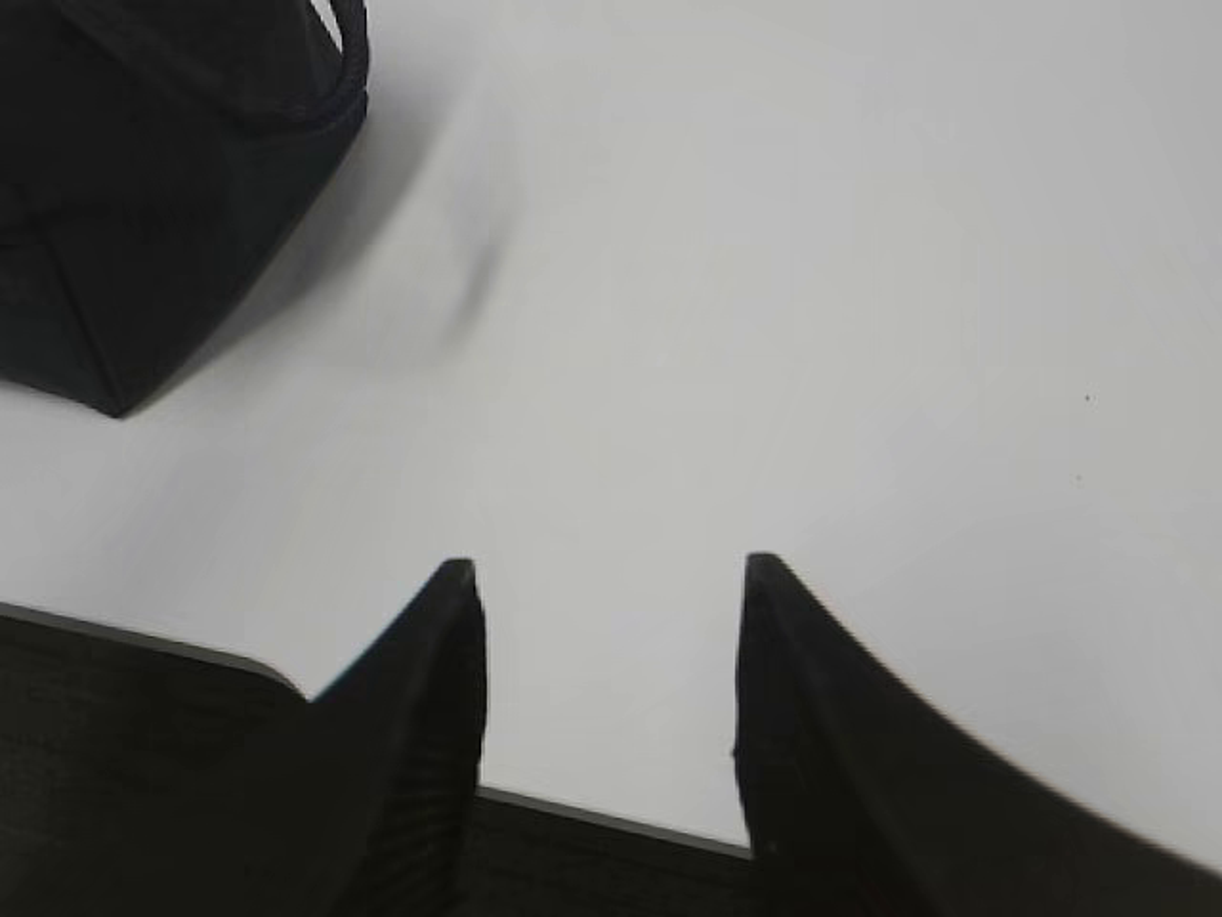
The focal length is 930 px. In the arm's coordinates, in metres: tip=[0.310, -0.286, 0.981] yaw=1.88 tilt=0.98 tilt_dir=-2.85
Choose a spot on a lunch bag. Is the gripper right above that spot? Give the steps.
Lunch bag: pixel (155, 172)
Spot straight below the gripper: (578, 857)
Gap right in the picture ≈ -0.170 m
Gap up in the picture ≈ 0.246 m
Picture right, in the arm's axes = (cos(yaw), sin(yaw)) = (cos(1.88), sin(1.88)) = (-0.304, 0.953)
Picture up, in the arm's axes = (-sin(yaw), cos(yaw)) = (-0.953, -0.304)
Move = gap right × picture right + gap up × picture up = -0.170 × (-0.304, 0.953) + 0.246 × (-0.953, -0.304) = (-0.183, -0.237) m
Target = tip + move = (0.310, -0.286) + (-0.183, -0.237) = (0.127, -0.523) m
Distance to move = √((-0.183)² + (-0.237)²) = 0.299 m
Lined up (within 0.02 m)? 0.299 ≥ 0.02, so no
